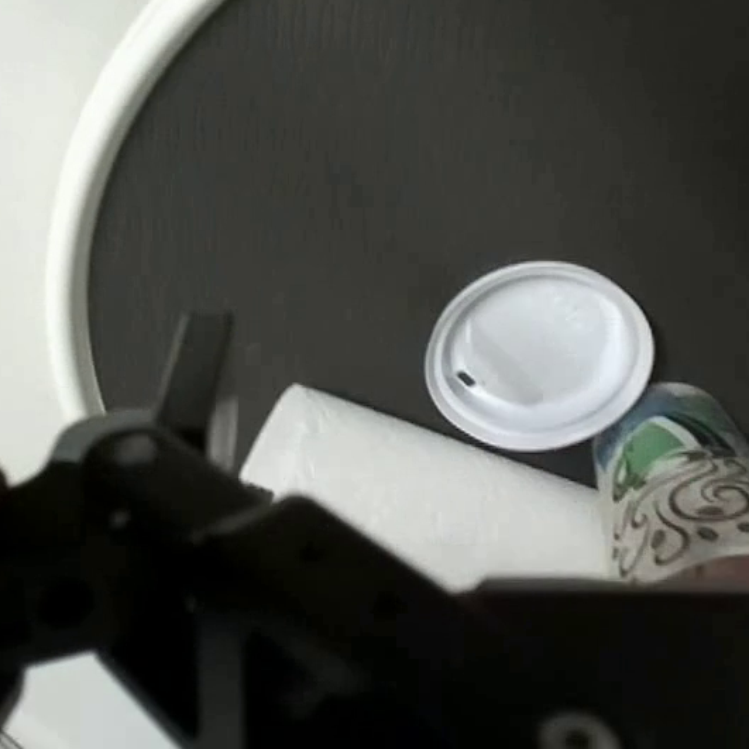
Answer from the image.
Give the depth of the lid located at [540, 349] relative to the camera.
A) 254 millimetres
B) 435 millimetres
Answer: B)
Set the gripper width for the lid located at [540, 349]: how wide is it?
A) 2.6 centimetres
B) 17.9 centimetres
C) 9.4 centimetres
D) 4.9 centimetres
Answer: C)
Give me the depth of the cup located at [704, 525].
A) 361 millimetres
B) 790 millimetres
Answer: A)
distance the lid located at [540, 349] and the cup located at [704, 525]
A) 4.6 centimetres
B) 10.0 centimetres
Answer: B)
